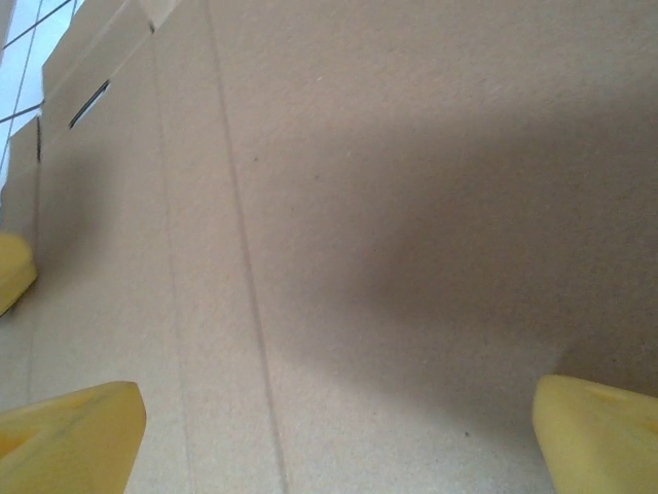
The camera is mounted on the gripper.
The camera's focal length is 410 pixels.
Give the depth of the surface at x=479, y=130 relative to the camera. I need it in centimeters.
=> 12.1 cm
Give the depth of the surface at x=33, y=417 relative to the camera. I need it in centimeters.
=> 7.3 cm
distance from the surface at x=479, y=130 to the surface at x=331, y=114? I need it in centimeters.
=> 5.9 cm
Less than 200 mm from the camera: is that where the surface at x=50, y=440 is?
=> yes
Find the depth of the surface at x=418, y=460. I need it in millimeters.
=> 114 mm
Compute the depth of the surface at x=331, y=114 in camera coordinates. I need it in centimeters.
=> 15.7 cm
